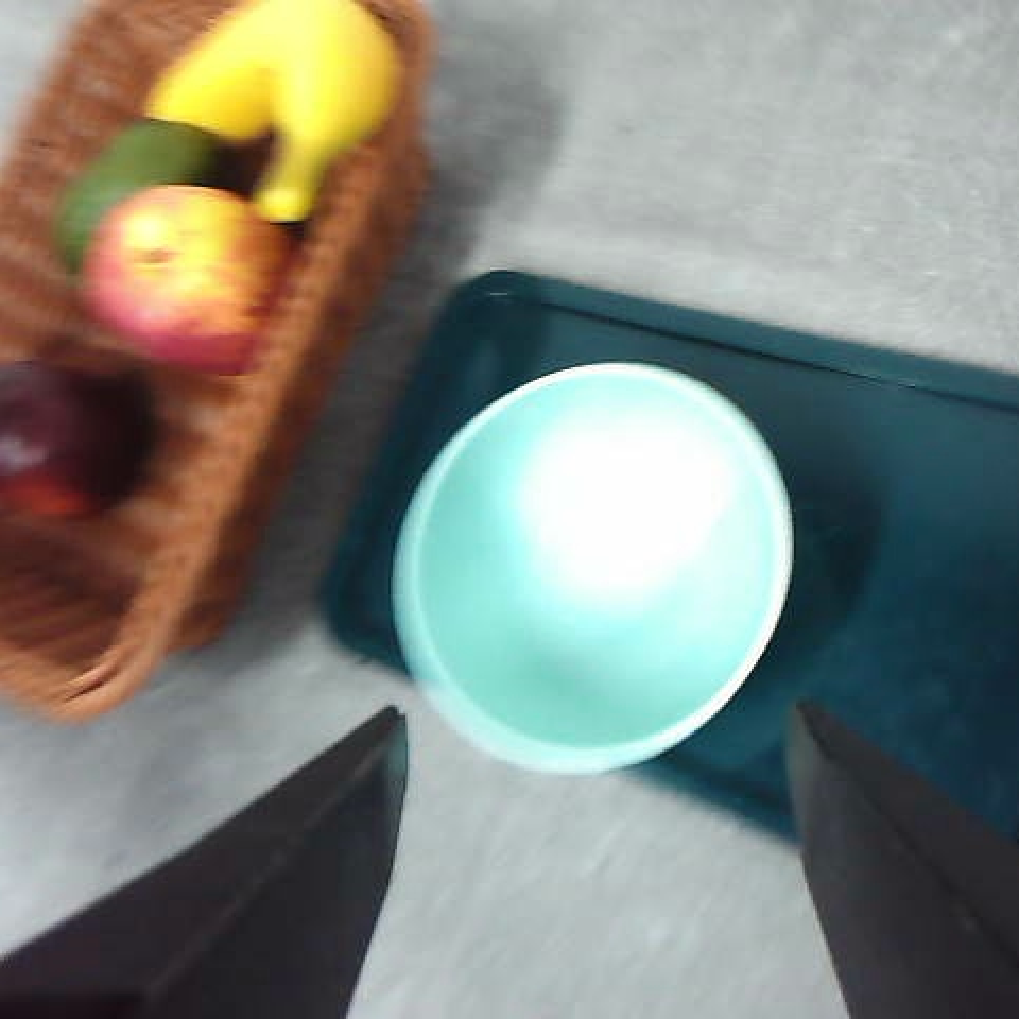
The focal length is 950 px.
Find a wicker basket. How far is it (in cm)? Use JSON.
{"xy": [217, 533], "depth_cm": 32.9}
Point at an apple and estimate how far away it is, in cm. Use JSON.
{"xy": [183, 279], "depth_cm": 34.7}
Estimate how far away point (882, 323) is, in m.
0.335
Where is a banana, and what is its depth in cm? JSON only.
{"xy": [289, 88], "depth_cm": 31.9}
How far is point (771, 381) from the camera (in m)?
0.340
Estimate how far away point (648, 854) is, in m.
0.312
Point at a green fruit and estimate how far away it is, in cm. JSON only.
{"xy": [136, 168], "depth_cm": 37.8}
